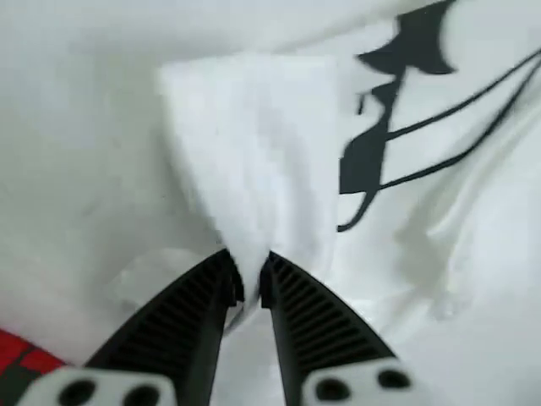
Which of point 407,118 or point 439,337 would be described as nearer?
point 407,118

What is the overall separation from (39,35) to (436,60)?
0.132 meters

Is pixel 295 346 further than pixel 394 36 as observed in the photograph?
No

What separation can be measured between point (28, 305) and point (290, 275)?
144mm

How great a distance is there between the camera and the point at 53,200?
0.520ft

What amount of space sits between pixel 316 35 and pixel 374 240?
0.096 metres

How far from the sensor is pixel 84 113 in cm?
13.7

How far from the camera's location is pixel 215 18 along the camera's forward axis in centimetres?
12.0

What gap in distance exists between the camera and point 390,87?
0.139m

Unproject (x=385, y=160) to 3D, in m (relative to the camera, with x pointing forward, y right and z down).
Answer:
(0.155, 0.050, -0.015)

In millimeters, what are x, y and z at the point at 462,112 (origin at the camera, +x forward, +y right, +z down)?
(145, 76, -32)

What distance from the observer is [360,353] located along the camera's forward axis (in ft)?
0.276

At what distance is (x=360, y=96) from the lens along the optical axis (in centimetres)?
14.0

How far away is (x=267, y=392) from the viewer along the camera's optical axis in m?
0.223

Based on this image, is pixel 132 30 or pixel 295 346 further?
pixel 132 30

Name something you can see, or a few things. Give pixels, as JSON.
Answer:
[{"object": "white shirt", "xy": [254, 152]}]

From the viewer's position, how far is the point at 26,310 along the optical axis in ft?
0.611
